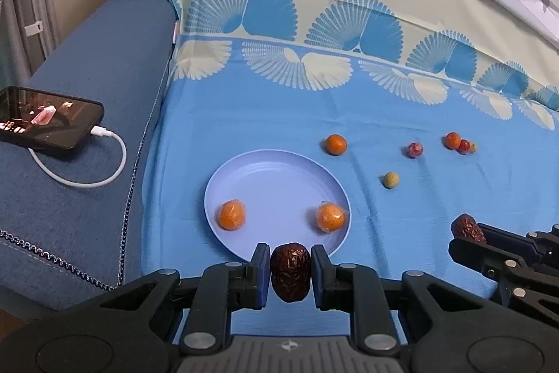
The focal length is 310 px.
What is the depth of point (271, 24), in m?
0.676
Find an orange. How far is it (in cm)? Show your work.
Position in the image: (230, 218)
Endpoints: (231, 200), (231, 230)
Size in the image = 230 - 200 = 30 px
True size: about 3.9 cm
Distance = focal length * true size / size in the image = 310 * 3.9 / 30 = 40.3 cm
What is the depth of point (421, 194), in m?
0.507
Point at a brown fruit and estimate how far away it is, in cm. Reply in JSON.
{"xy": [290, 259], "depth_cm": 13.3}
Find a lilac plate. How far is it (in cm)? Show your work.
Position in the image: (281, 188)
Endpoints: (205, 208), (348, 199)
Size in the image = sqrt((348 - 205)^2 + (208 - 199)^2) = 143 px
True size: about 20.2 cm
Distance = focal length * true size / size in the image = 310 * 20.2 / 143 = 43.8 cm
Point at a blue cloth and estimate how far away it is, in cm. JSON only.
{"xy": [531, 174], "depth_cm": 62.5}
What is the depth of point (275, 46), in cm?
70.8
